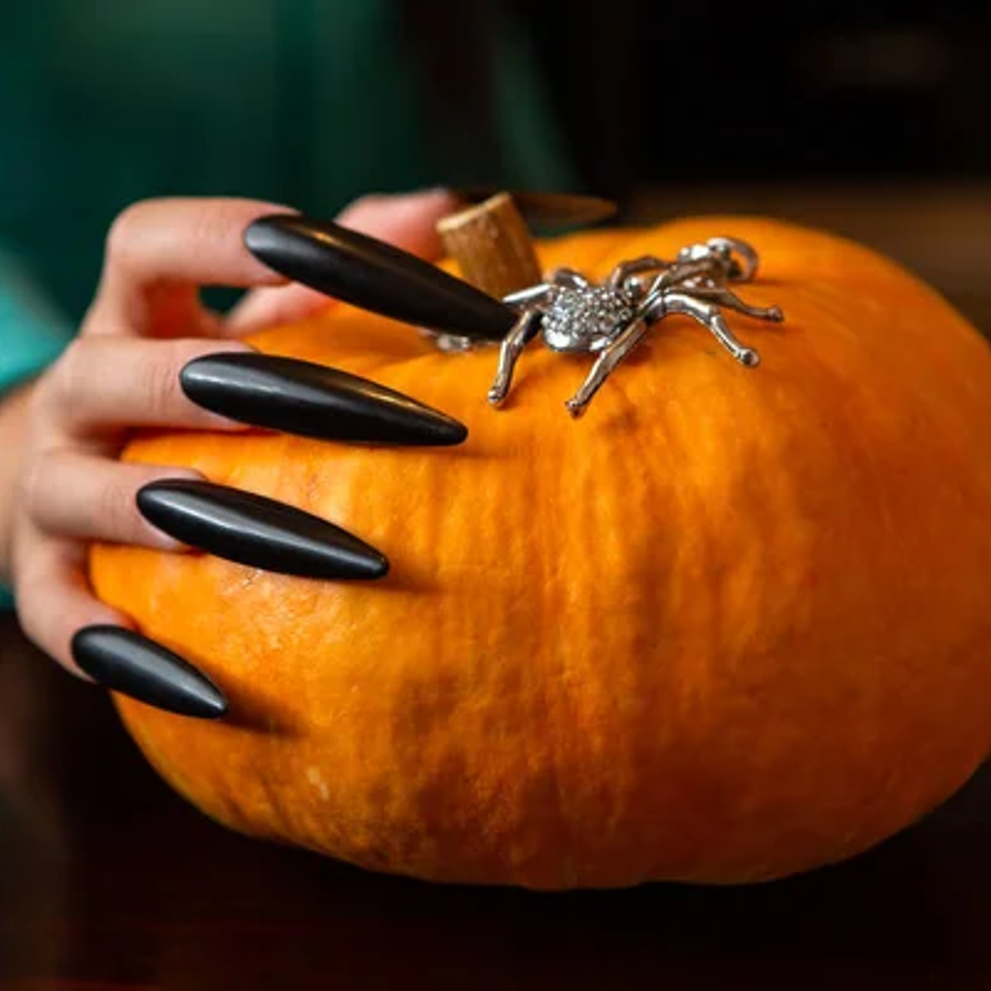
A straight line from the orange pumpkin seen at <628, 590> to the silver spider figurine seen at <630, 310> would be 2.1 inches long.
